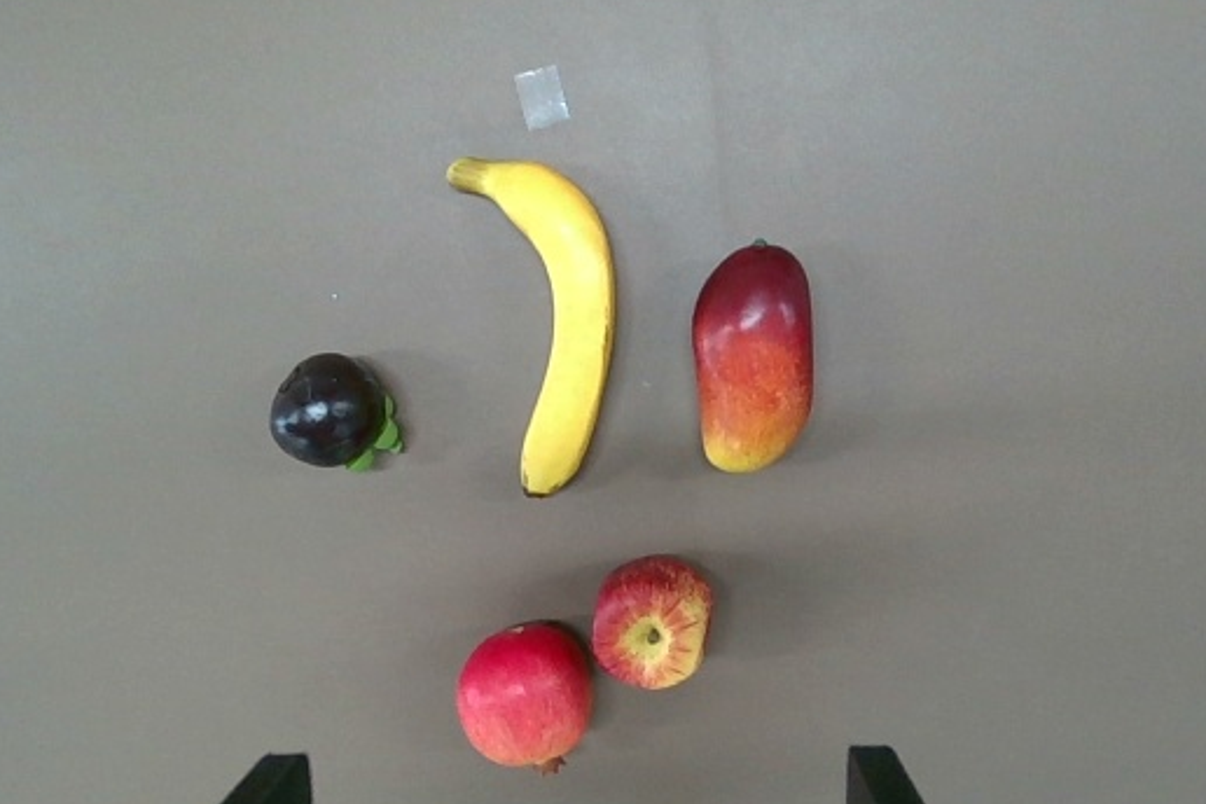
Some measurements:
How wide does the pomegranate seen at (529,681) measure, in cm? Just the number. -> 7.4
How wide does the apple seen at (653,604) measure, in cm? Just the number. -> 6.1
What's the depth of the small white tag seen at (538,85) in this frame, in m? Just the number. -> 0.489
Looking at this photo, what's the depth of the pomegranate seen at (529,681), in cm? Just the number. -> 49.1
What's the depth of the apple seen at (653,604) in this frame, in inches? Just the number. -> 18.9
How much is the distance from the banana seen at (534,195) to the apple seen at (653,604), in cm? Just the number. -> 22.5
